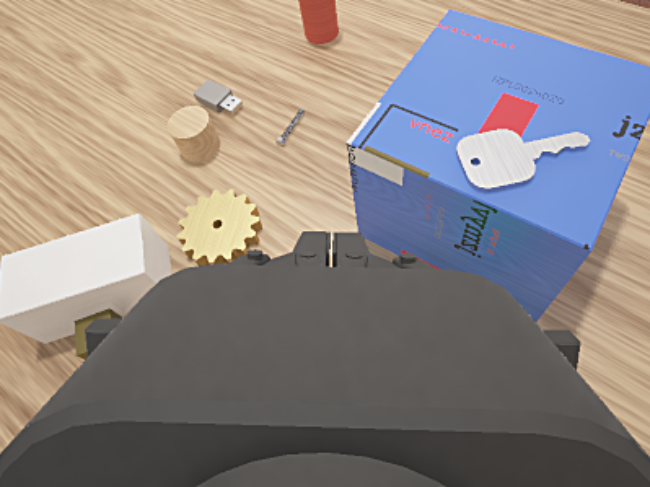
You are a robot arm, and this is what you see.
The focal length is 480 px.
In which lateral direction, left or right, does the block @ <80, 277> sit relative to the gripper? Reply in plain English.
Pretty sure it's left.
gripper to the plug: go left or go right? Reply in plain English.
Looks like left.
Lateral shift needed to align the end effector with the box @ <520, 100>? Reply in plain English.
Roughly 8.4 centimetres right.
